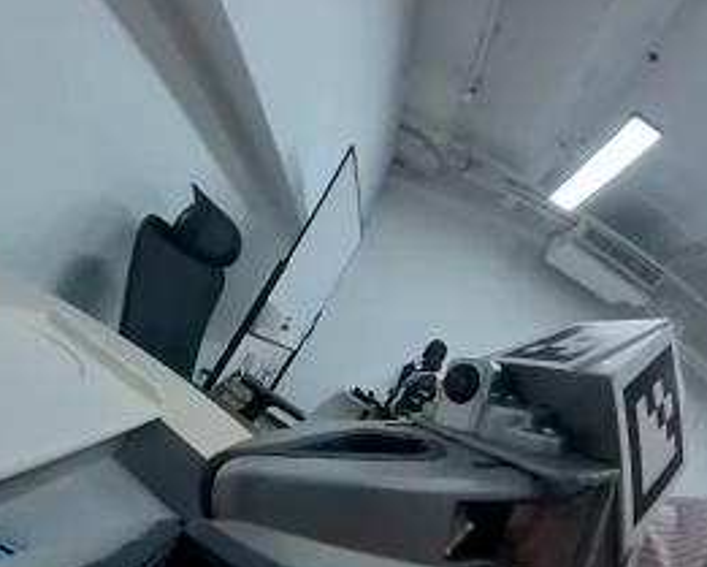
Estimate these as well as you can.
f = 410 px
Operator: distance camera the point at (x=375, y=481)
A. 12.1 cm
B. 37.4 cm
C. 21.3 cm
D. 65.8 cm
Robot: A
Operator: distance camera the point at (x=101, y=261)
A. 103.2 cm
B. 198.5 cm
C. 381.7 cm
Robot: A
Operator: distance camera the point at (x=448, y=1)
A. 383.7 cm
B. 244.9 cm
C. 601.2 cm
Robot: B
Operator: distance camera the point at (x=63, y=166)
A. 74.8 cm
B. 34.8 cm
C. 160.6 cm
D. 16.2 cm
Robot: A
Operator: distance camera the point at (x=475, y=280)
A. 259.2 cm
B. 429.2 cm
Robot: B
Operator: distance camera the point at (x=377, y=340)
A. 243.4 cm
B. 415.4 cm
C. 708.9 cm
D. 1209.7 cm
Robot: B
